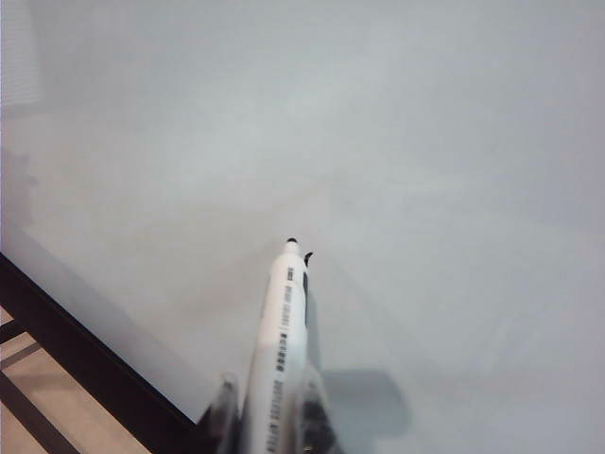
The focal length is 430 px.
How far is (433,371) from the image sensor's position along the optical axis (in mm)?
191

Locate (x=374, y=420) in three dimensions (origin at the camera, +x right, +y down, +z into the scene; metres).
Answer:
(0.035, 0.101, 0.225)

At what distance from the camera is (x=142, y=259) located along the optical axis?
33.0 centimetres

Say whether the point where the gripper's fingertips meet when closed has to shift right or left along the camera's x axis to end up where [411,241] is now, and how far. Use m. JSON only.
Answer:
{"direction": "right", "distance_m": 0.051}

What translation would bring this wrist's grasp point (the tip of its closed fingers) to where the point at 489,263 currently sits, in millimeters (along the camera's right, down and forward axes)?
(76, -23, 63)

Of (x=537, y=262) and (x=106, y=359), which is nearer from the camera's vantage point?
(x=537, y=262)

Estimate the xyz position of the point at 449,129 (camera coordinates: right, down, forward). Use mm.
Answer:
(52, -35, 157)

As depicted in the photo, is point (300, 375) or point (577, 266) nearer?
point (300, 375)

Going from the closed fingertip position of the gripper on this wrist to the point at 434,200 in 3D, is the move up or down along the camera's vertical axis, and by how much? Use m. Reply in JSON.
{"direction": "up", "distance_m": 0.047}

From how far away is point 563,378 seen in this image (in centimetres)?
15.7

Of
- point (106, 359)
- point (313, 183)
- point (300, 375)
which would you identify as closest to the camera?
point (300, 375)

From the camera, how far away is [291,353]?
110mm

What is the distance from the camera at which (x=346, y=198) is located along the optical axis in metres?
0.19

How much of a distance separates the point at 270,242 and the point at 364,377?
8.4cm

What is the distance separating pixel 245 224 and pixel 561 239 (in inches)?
6.04

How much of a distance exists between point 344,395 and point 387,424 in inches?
1.01

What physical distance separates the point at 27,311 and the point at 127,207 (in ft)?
0.72

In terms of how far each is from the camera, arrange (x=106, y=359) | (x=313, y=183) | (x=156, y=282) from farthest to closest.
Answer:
(x=106, y=359)
(x=156, y=282)
(x=313, y=183)

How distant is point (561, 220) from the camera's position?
0.458 feet

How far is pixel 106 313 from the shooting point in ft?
1.31

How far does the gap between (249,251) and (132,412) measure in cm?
22.0

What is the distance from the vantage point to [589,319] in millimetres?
144

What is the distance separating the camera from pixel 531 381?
16.4cm

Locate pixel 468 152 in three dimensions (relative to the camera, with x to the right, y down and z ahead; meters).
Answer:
(0.057, -0.026, 0.153)

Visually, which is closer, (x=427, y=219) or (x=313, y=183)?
(x=427, y=219)

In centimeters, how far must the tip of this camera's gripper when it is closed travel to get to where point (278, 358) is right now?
1.2

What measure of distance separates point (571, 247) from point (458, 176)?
43 millimetres
